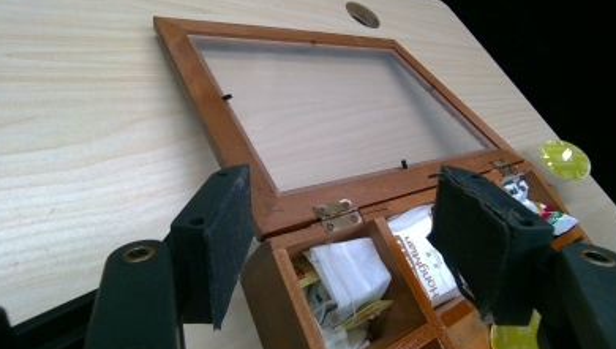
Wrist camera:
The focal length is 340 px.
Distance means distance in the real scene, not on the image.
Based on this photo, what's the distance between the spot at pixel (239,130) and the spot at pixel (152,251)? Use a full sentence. The 3D distance between the spot at pixel (239,130) and the spot at pixel (152,251) comes to 136 mm.
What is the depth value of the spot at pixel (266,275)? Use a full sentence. The distance from the camera to the spot at pixel (266,275) is 157 mm.
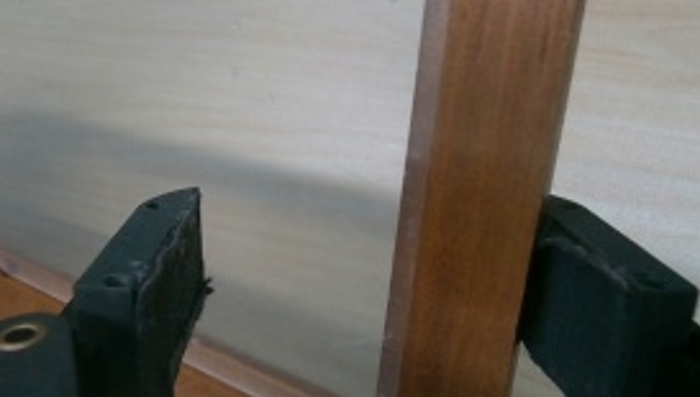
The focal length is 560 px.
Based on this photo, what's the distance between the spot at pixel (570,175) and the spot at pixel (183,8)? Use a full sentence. The 3D distance between the spot at pixel (570,175) and the spot at pixel (183,8) comes to 208 mm.
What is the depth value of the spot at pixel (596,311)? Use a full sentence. The distance from the camera to the spot at pixel (596,311) is 75 mm.
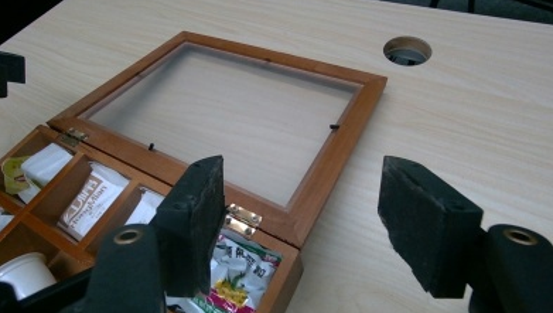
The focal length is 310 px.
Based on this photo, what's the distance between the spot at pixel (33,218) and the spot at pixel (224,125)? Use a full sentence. The 3D distance between the spot at pixel (33,218) and the spot at pixel (224,125) comes to 170 mm.
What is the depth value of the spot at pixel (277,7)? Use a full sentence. The distance from the camera to the spot at pixel (277,7) is 410 mm.
